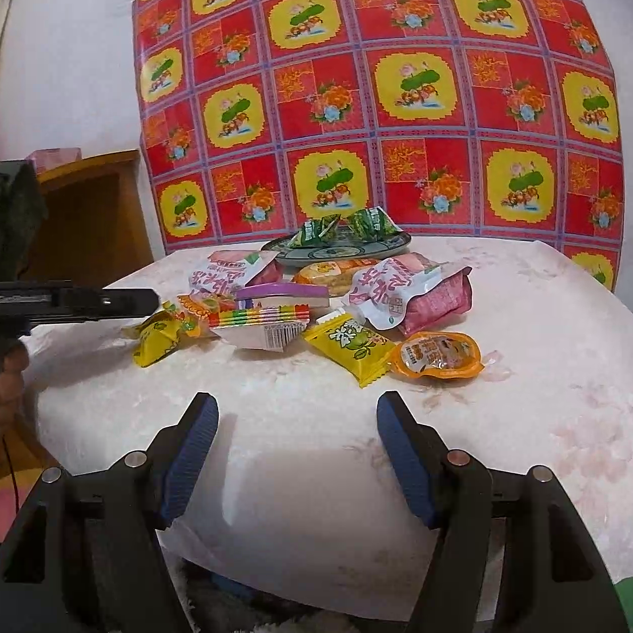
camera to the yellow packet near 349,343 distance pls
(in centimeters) It's about 15.3 cm away.
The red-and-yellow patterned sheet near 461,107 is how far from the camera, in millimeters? Around 311 mm.
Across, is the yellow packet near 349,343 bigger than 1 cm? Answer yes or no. Yes.
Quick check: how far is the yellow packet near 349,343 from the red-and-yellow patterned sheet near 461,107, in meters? About 0.396 m.
